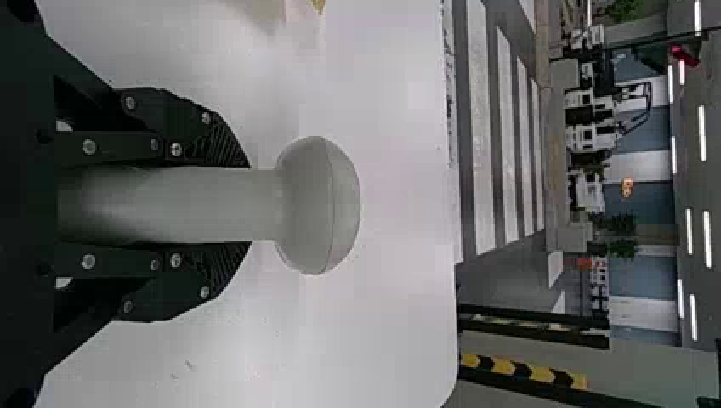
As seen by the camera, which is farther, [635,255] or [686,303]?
[635,255]

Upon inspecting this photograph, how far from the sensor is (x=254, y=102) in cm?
23.4

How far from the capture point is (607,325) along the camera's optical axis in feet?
6.883

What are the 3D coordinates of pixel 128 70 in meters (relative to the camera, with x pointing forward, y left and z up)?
(0.173, 0.113, 0.063)

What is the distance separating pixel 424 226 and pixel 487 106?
3.237 meters

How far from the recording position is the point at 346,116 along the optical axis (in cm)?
31.3

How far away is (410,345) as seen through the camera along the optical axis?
1.288ft

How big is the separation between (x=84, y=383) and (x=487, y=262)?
3.295 meters

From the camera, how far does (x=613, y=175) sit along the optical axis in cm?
1261.2

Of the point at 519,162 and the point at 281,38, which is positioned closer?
the point at 281,38

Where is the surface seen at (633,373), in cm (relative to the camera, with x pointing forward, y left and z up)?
(192.0, -140.1, -89.7)

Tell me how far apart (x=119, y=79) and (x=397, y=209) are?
26.4 centimetres

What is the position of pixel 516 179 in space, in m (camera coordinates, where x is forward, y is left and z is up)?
(4.232, -1.719, 0.265)

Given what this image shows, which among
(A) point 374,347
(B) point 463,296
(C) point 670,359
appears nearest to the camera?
(A) point 374,347

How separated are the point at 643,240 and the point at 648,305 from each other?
206.2cm

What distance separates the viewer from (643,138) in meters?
12.199

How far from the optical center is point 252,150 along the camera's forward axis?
0.762ft

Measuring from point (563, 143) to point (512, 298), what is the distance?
14.372 feet

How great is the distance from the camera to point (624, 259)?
12221 millimetres

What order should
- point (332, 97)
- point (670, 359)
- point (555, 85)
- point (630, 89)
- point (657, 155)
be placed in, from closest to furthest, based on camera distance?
point (332, 97) < point (670, 359) < point (555, 85) < point (630, 89) < point (657, 155)

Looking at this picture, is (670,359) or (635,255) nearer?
(670,359)

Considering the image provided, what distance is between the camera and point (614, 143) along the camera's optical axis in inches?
326.47

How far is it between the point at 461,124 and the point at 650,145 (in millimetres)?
12774
